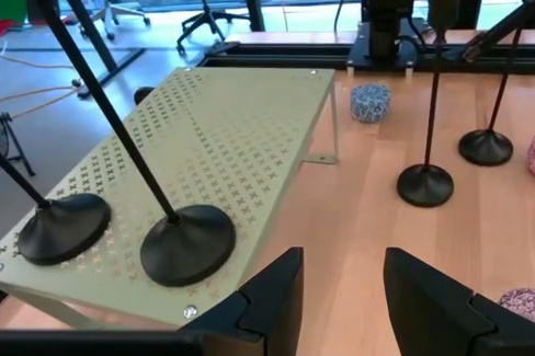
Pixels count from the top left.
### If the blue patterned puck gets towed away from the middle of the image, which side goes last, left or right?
left

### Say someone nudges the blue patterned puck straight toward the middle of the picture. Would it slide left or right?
left

